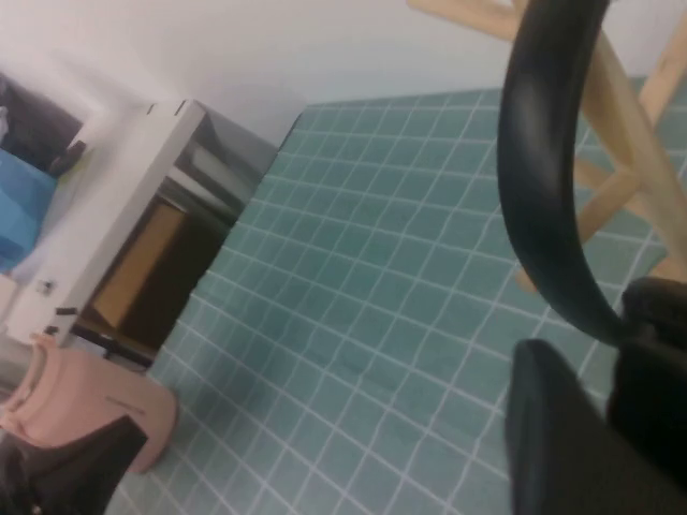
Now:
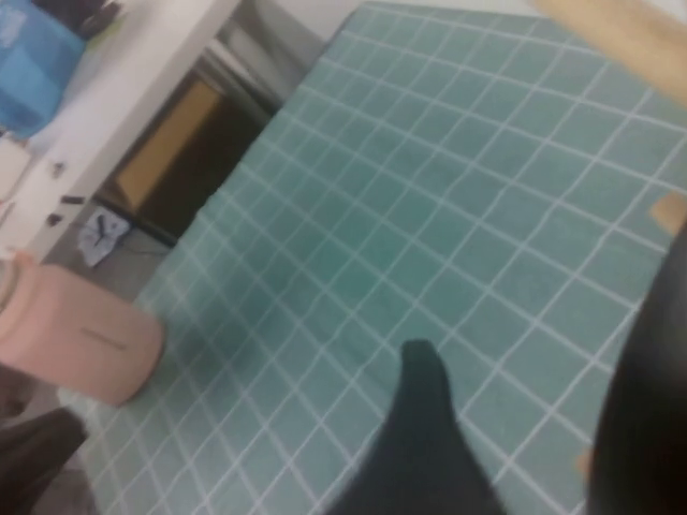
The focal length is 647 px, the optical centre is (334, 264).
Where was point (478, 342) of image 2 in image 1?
[452, 329]
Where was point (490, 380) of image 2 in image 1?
[467, 353]
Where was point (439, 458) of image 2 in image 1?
on the gripper
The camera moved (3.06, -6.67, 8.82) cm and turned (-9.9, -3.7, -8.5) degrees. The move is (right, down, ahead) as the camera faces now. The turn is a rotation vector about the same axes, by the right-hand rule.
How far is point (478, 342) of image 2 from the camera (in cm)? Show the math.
Same point in image 1: (452, 329)
Lens distortion: small
Without the rotation = (452, 329) rotated by (9.9, 3.7, 8.5) degrees = (492, 237)
Parallax in y = 237 - 342 = -105 px
Pixels from centre = 237 - 264 = -27 px
Depth = (focal length × move down - pixels from centre × move ahead) / parallax = (647 × (-6.67) - (-27) × 8.82) / (-105) = (-4315.49 - (-238.14)) / (-105) = -4077.35 / (-105) = 38.8 cm
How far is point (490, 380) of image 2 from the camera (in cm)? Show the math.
Same point in image 1: (467, 353)
Lens distortion: small
Without the rotation = (467, 353) rotated by (9.9, 3.7, 8.5) degrees = (503, 263)
Parallax in y = 263 - 380 = -117 px
Pixels from centre = 263 - 264 = -1 px
Depth = (focal length × move down - pixels from centre × move ahead) / parallax = (647 × (-6.67) - (-1) × 8.82) / (-117) = (-4315.49 - (-8.82)) / (-117) = -4306.67 / (-117) = 36.8 cm
